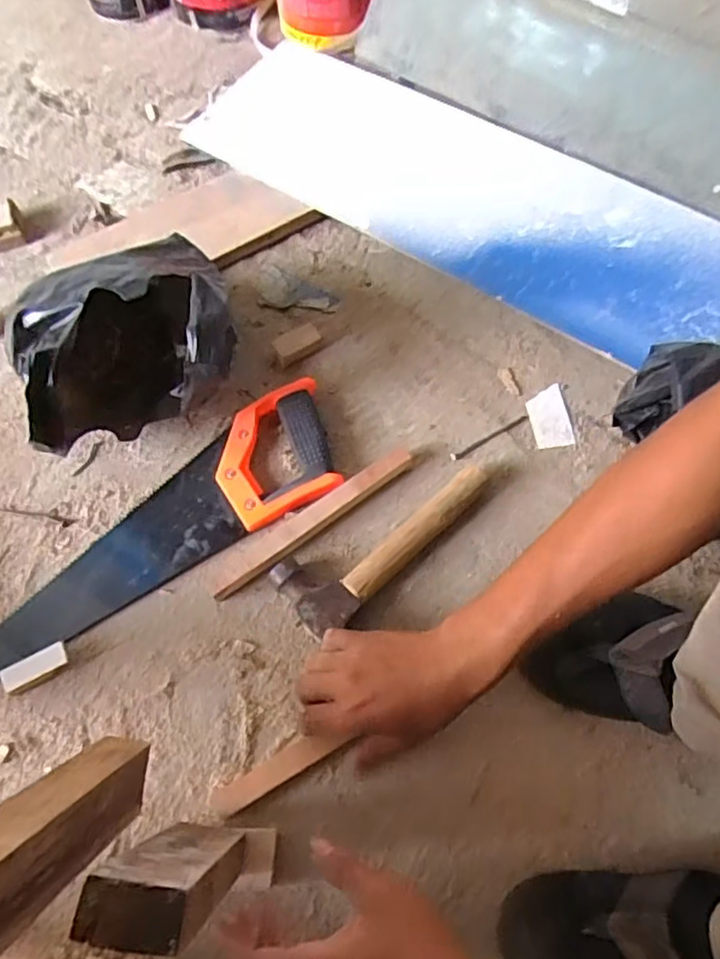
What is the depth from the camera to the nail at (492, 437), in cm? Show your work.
Edge pixels: (452, 459), (527, 416)
Physical size parallel to the image plane ≈ 8.6 cm
Size in pixels = √((527 - 452)² + (459 - 416)²) = 86 px
Focal length ≈ 620 px
Distance = focal length × physical size / size in pixels = 620 × 8.6 / 86 = 62.0 cm
